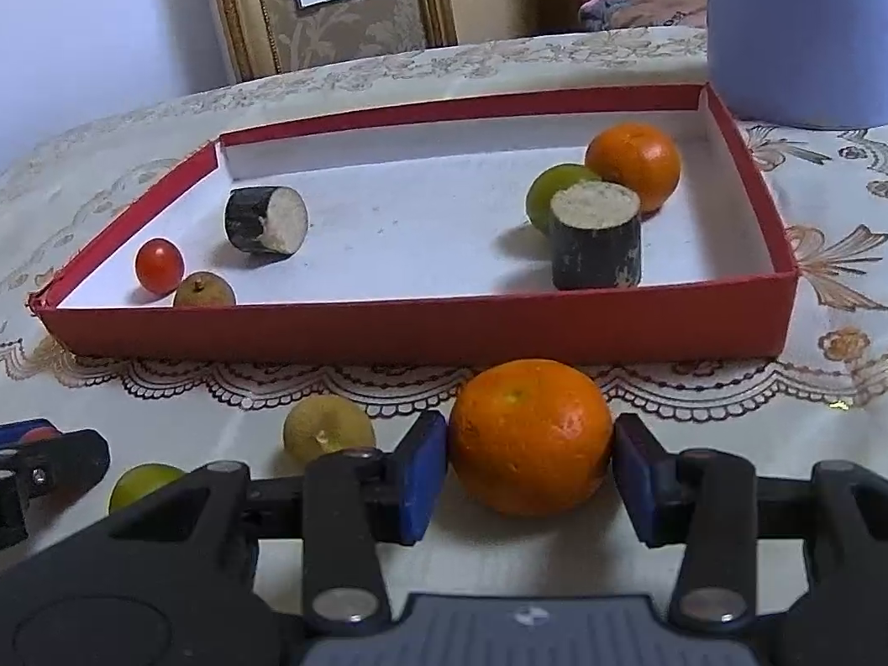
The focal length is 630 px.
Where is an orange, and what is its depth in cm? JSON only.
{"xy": [530, 424], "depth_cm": 13.0}
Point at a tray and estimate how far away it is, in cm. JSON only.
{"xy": [422, 261], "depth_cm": 27.9}
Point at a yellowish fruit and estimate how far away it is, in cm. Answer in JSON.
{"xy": [320, 424], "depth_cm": 17.0}
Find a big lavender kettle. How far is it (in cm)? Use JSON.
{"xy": [815, 11], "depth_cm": 33.4}
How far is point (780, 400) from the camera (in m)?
0.184
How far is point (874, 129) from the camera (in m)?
0.355
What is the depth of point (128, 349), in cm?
23.4
